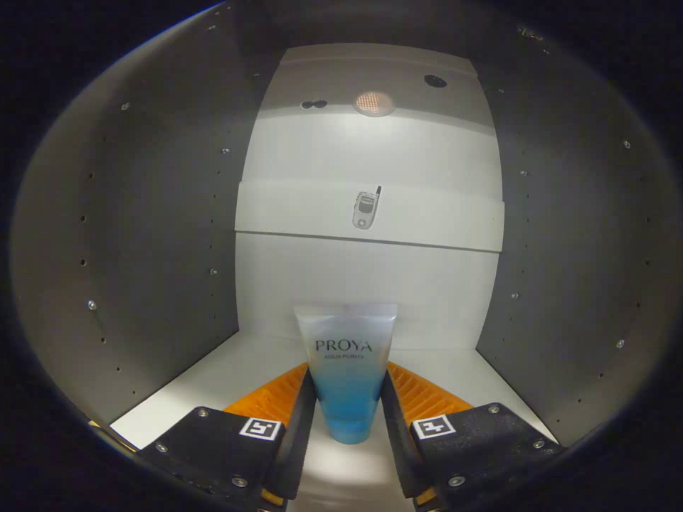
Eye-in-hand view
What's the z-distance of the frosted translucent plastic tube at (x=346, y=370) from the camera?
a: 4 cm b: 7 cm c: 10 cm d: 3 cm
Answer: c
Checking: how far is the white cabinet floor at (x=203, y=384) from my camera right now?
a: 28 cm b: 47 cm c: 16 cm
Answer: c
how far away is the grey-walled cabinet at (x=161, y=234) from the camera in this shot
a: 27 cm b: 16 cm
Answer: b
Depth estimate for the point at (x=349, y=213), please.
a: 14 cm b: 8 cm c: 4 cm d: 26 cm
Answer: d
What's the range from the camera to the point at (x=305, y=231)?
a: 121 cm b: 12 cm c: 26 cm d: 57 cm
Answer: c
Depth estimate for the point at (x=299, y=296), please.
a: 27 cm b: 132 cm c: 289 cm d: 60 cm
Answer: a
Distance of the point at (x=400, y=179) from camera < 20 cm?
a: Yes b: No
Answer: b
